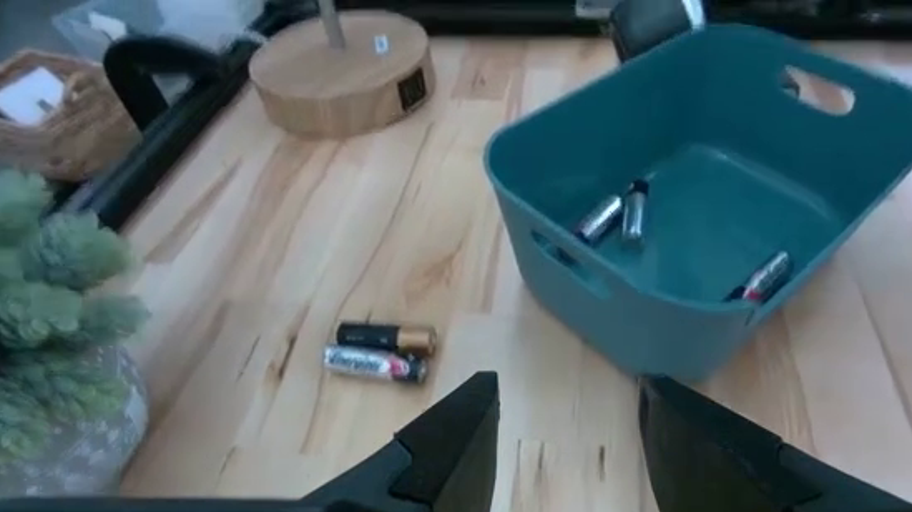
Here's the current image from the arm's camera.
From the viewpoint of this photo, the potted plant located at 65,393 is 17.7 centimetres away.
To reach the silver-and-black cylindrical battery located at 364,363, the hand has to go left.
In the pointing direction, the distance still to close between the jaws and the silver-and-black cylindrical battery located at 364,363 is 13.5 centimetres.
Measured from the camera, the Duracell battery located at 406,339 is 26.3 centimetres away.
